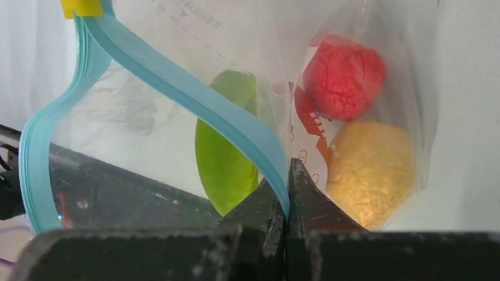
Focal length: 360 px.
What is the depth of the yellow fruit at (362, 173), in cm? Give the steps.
True span ≈ 6.9 cm
Opposite edges: (328, 168), (414, 182)
Span in the image = √((414 - 328)² + (182 - 168)²) = 87 px
Depth = focal length · true span / span in the image = 360 · 6.9 / 87 = 28.6 cm
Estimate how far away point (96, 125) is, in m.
0.469
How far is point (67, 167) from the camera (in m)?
0.498
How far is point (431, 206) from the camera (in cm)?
30.4
